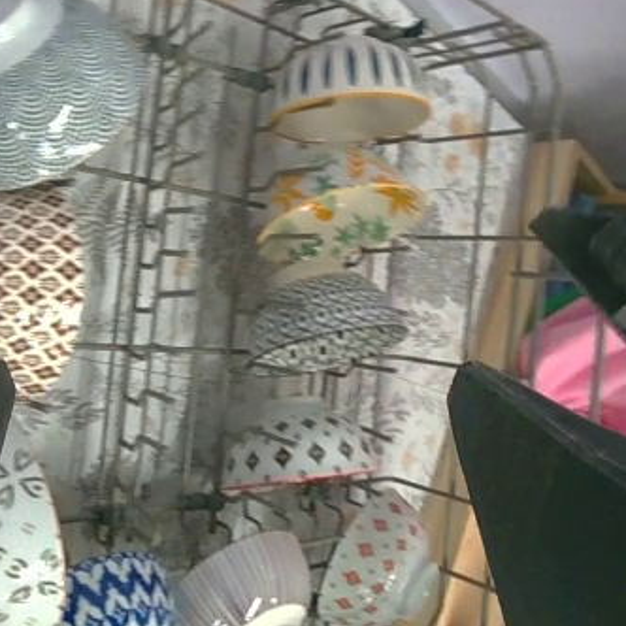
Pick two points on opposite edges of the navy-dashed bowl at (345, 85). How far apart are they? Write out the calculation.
Actual size ≈ 9.9 cm
Opposite edges: (276, 96), (426, 84)
Apparent size = √((426 - 276)² + (96 - 84)²) = 150 px
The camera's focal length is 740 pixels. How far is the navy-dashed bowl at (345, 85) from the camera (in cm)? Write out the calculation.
Depth = focal length × actual size / apparent size = 740 × 9.9 / 150 = 48.8 cm
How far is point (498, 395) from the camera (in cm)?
12.4
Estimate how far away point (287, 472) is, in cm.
47.9
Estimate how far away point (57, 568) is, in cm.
31.4
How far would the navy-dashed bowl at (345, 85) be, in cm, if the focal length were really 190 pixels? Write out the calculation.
Depth = focal length × actual size / apparent size = 190 × 9.9 / 150 = 12.5 cm
